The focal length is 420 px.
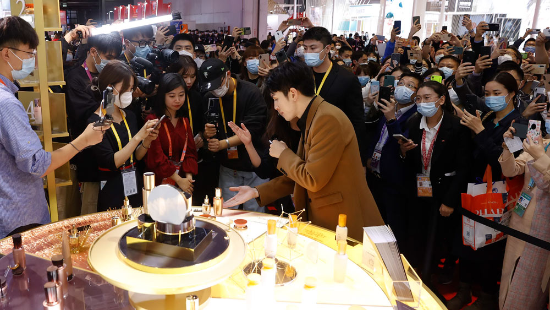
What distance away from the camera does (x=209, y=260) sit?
1.02 metres

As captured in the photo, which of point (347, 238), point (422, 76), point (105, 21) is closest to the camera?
point (347, 238)

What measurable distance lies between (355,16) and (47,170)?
56.8 feet

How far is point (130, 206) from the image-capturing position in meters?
1.96

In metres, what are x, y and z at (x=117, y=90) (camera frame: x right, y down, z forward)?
(-1.07, -0.44, 2.84)

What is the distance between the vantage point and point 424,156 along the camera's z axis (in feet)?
10.6

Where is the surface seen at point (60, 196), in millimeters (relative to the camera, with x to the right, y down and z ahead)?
(-1709, 328, 3338)

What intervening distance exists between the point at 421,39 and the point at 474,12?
1.93 metres

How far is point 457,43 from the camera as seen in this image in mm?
7395

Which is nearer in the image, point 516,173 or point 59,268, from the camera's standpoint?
point 59,268

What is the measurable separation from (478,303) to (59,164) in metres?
2.88

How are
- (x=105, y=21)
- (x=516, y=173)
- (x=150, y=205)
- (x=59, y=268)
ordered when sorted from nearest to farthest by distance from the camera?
1. (x=150, y=205)
2. (x=59, y=268)
3. (x=516, y=173)
4. (x=105, y=21)

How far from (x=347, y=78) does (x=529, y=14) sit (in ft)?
42.2

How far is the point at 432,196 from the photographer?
319 centimetres

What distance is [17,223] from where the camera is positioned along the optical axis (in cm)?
212

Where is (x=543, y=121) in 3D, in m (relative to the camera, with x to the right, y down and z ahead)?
(2.19, -0.27, 3.43)

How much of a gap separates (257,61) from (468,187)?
282cm

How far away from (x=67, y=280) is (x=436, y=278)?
114 inches

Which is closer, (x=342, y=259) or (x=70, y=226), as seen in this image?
(x=342, y=259)

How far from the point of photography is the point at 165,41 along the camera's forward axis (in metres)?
6.00

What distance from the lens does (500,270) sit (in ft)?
10.5

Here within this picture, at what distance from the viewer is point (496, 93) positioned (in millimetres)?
3154

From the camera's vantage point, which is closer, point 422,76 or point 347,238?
point 347,238
